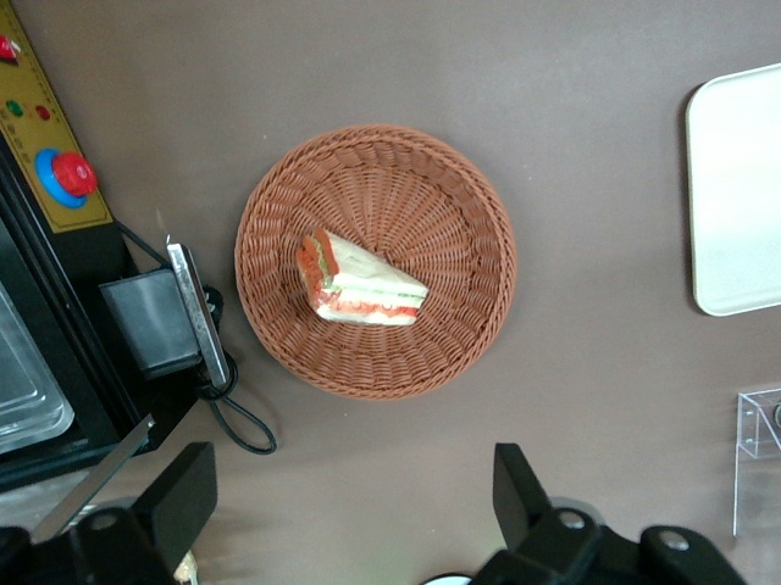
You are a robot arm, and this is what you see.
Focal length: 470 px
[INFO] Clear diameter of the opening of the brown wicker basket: 28 cm
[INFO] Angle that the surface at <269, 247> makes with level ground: 60 degrees
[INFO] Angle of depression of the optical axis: 76 degrees
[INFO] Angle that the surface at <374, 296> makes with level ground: 46 degrees
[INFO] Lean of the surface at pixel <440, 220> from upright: 84 degrees
